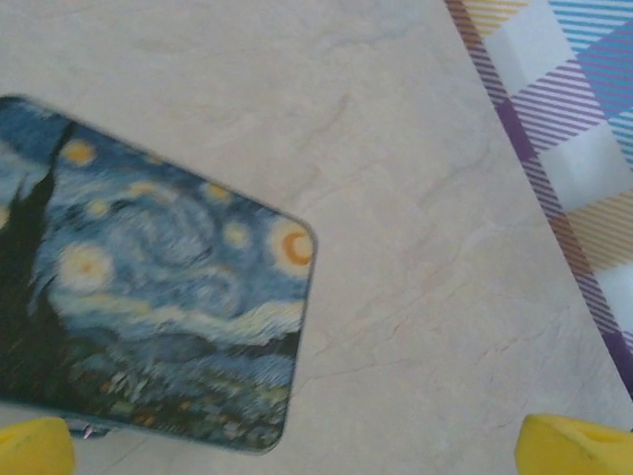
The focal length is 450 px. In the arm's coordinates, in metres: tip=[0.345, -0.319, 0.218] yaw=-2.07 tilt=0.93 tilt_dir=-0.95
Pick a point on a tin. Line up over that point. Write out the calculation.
Tin: pixel (121, 275)
Where the gripper would land: (149, 437)
Gap right in the image ≈ -0.021 m
Gap up in the image ≈ 0.070 m
Image right, in the arm's axes = (cos(yaw), sin(yaw)) = (cos(-2.07), sin(-2.07)) = (-0.479, -0.878)
Image up, in the arm's axes = (-sin(yaw), cos(yaw)) = (0.878, -0.479)
Move = gap right * image right + gap up * image up = -0.021 * (-0.479, -0.878) + 0.070 * (0.878, -0.479) = (0.072, -0.015) m
Goal = tip + move = (0.345, -0.319) + (0.072, -0.015) = (0.417, -0.334) m
Distance to move = sqrt(0.072^2 + (-0.015)^2) = 0.074 m
Already lined up (within 0.02 m)? 0.074 >= 0.02, so no
